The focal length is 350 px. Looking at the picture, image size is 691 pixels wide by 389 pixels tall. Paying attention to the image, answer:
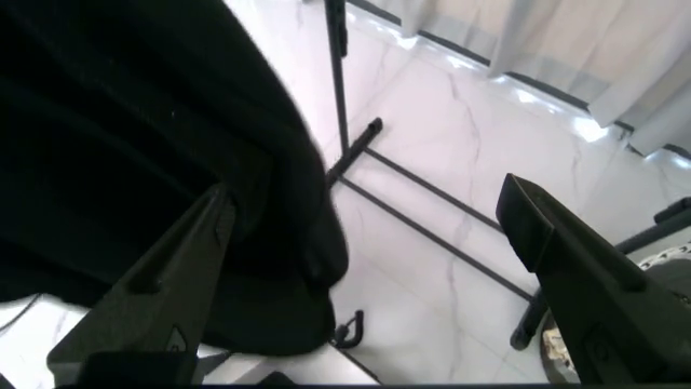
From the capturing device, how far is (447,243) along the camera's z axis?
3.486 feet

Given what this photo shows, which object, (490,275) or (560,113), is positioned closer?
(490,275)

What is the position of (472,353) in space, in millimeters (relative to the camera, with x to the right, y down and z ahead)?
(346, 422, 923)

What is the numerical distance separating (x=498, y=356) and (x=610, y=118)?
0.872 metres

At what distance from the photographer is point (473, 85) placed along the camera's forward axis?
1.343m

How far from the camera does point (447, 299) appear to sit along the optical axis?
0.989 metres

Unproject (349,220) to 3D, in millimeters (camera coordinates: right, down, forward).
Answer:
(22, 81, 1104)

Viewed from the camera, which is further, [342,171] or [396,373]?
[342,171]

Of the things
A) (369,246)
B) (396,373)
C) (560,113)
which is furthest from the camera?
(560,113)

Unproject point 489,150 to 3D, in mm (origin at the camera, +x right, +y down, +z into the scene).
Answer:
(511, -154, 1210)

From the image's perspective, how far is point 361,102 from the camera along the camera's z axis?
4.377 feet

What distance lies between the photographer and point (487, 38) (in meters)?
1.309

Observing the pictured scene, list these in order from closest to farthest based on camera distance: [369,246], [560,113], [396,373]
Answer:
[396,373] → [369,246] → [560,113]

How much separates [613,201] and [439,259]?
0.605m

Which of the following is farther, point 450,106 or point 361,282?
point 450,106

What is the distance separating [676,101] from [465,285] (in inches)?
32.19

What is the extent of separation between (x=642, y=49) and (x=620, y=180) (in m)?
0.405

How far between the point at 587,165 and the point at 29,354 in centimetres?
182.6

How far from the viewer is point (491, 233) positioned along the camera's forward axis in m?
1.072

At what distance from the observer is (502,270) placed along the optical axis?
1.019 meters

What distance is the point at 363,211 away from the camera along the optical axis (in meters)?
1.124

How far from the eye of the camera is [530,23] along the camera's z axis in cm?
116.4

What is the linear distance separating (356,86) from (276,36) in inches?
17.90
